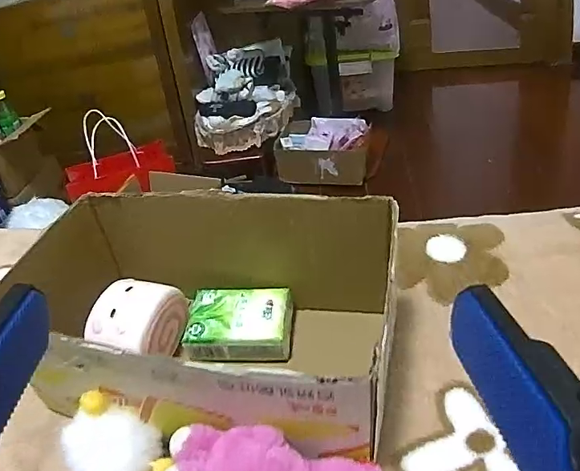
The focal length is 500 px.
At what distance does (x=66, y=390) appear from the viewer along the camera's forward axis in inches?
11.62

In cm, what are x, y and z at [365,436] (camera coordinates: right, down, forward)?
(3.9, 10.4, 23.7)

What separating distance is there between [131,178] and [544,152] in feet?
3.88

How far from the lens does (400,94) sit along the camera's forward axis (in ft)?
5.79

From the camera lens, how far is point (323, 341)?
364 millimetres

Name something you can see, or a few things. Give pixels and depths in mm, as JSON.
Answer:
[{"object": "pink roll plush", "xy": [135, 315], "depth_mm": 334}, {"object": "cardboard box", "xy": [358, 411], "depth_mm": 222}]

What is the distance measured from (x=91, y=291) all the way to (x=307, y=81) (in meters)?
1.31

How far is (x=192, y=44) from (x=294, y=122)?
1.244 ft

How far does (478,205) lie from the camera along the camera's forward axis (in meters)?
1.22

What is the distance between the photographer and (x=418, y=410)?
1.008 feet

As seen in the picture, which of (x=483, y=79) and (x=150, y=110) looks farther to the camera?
(x=483, y=79)

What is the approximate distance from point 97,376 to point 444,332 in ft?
0.78

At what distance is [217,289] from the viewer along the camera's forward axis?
40.0 centimetres

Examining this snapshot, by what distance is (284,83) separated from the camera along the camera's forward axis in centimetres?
143.1

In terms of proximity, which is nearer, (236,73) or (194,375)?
(194,375)

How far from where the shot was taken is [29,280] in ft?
1.03

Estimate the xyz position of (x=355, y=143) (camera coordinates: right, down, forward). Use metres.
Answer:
(0.168, -0.229, 1.233)
